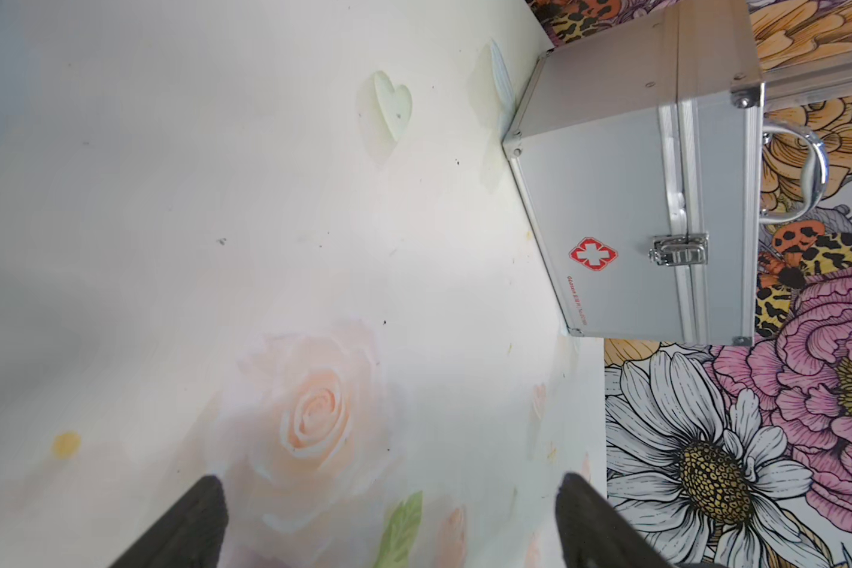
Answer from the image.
- Compute the distance along the gripper's forward axis from the finger tips to the silver metal case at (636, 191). A rough figure will do.
- Something like 10 in.
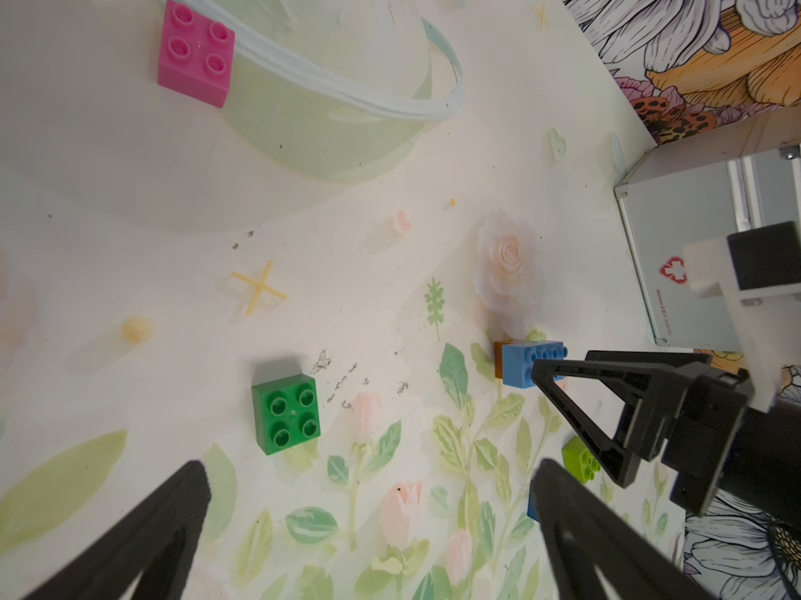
- Compute the distance along the gripper's forward axis from the finger tips to the green brick. A rough figure will do.
- Something like 3 in.
